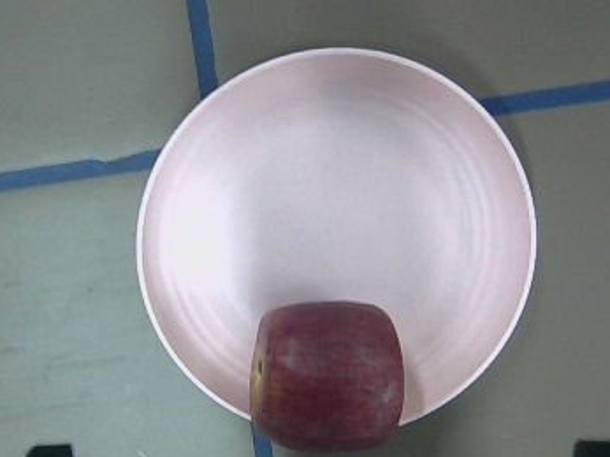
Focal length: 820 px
what is distance of point [326, 83] to the camera
I need it in cm.
=> 40.7 centimeters
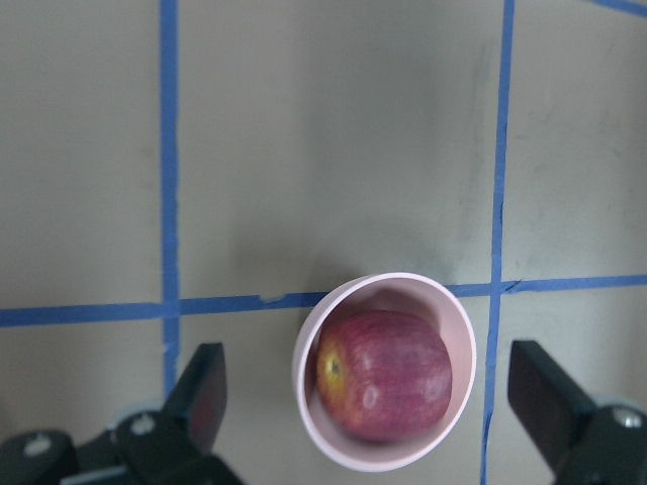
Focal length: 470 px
what is distance of point [618, 64] to the camera
I need it in cm.
=> 39.9 centimeters
